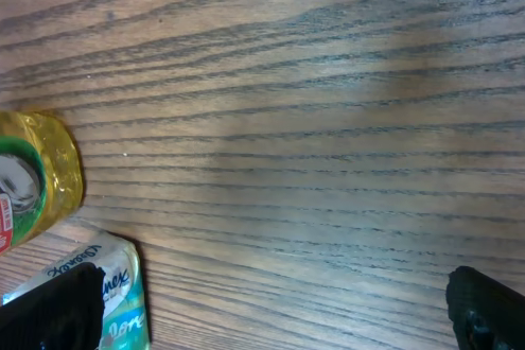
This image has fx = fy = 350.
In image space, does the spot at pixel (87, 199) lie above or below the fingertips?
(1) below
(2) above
2
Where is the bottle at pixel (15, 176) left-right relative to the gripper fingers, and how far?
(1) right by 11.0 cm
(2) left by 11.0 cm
2
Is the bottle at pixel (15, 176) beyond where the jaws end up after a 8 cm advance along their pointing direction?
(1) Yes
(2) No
2
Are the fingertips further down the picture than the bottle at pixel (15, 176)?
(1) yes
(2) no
1
